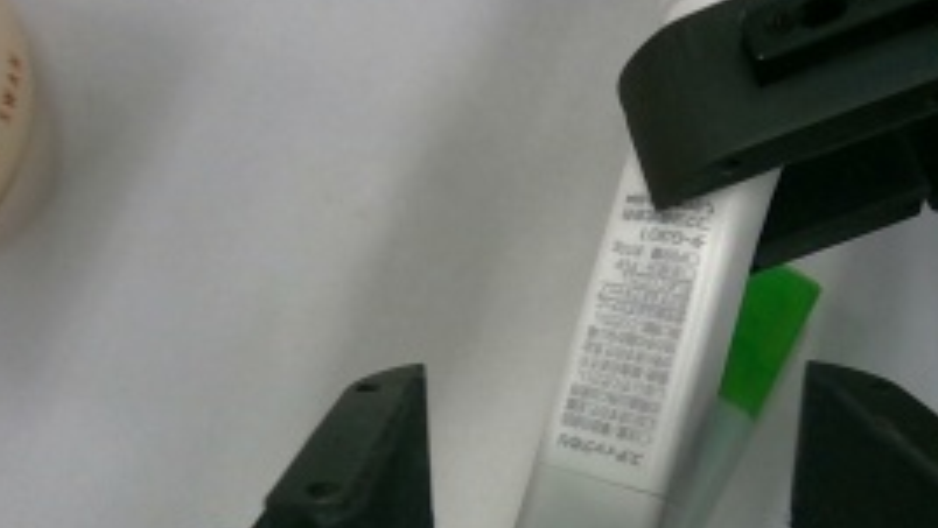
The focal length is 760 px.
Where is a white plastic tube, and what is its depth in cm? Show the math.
Location: (638, 389)
Opposite edges: (576, 339), (717, 381)
Size in the image = sqrt((717 - 576)^2 + (381 - 339)^2) = 147 px
Physical size ≈ 2.0 cm
Distance = focal length * physical size / size in the image = 760 * 2.0 / 147 = 10.3 cm
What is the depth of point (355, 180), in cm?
20.0
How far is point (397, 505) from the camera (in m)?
0.09
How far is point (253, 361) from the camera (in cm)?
18.8
